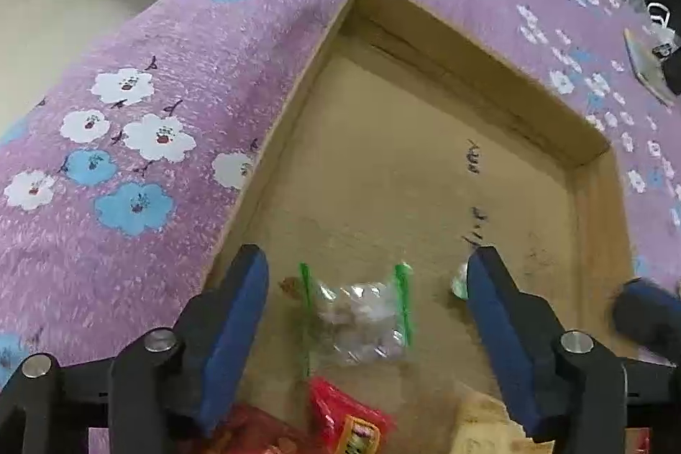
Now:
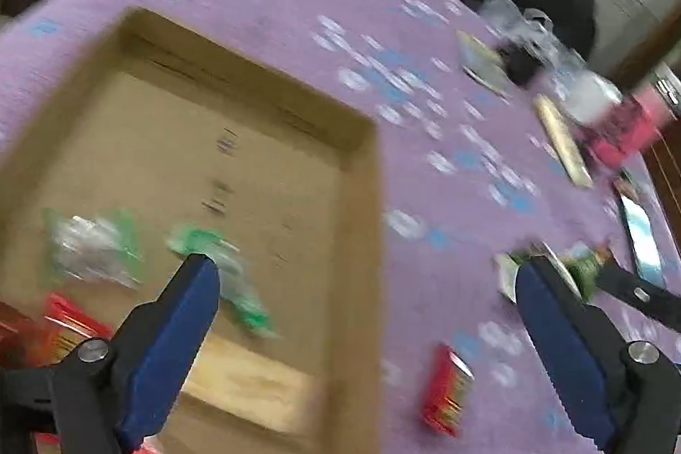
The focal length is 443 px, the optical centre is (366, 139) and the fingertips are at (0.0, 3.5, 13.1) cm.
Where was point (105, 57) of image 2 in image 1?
[332, 37]
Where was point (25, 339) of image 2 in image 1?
out of view
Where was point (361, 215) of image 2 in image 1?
[601, 247]
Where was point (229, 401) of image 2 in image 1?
out of view
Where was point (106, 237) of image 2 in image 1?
[384, 301]
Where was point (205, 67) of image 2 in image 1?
[437, 58]
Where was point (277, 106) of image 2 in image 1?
[508, 111]
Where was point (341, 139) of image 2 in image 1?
[568, 153]
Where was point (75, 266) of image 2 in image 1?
[350, 346]
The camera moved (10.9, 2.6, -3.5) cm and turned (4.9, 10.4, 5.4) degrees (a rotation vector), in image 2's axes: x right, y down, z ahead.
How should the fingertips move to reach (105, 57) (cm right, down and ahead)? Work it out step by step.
Same point in image 1: (332, 37)
Lens distortion: too large to triangulate
Depth by eye ≈ 24.7 cm
Right of the camera ≈ -16.9 cm
Down from the camera ≈ -5.3 cm
Offset = (right, down, depth) - fingertips = (-16.9, -5.3, 24.7) - (0.0, 3.5, 13.1) = (-16.9, -8.8, 11.6) cm
Would closing now pinch that exact spot? no
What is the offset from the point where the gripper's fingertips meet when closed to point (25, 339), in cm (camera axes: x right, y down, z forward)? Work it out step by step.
Same point in image 1: out of view, so can't triangulate
Depth by eye ≈ 12.6 cm
Right of the camera ≈ -13.9 cm
Down from the camera ≈ 8.2 cm
Offset = (right, down, depth) - fingertips = (-13.9, 8.2, 12.6) - (0.0, 3.5, 13.1) = (-13.9, 4.7, -0.5) cm
Would closing now pinch that exact spot? no
